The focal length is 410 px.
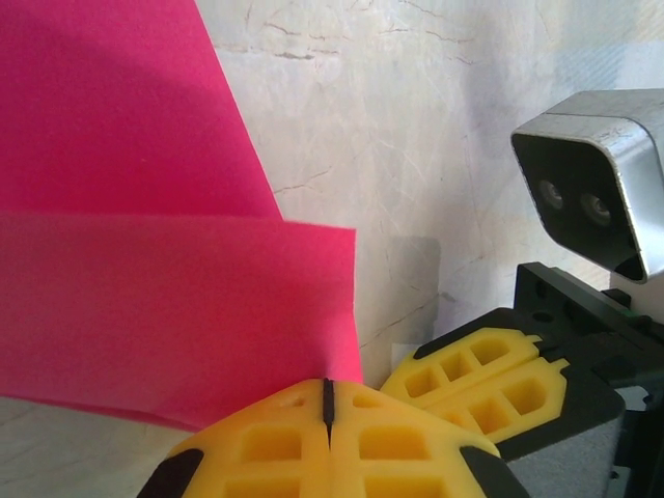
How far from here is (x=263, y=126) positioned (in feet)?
0.269

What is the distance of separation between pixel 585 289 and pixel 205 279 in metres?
0.132

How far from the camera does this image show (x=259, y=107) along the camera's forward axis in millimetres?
81

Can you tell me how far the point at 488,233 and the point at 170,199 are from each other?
0.146 m

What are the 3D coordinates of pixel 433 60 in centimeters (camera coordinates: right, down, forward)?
(3.1, -5.6, 11.9)

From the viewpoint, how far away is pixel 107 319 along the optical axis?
0.208 feet

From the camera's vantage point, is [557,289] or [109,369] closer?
[109,369]

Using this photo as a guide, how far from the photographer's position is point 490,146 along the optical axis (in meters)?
0.159

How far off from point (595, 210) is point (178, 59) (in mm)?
103

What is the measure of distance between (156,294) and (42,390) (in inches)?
0.87

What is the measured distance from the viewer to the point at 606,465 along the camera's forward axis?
0.319 feet

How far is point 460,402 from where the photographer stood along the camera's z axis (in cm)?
11.4

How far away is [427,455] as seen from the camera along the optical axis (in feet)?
0.207

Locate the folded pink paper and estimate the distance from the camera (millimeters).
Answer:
(156, 311), 67 millimeters

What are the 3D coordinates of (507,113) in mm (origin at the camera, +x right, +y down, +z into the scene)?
(74, -55, 164)

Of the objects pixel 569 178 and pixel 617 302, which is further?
pixel 617 302

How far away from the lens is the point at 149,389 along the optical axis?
2.79 inches
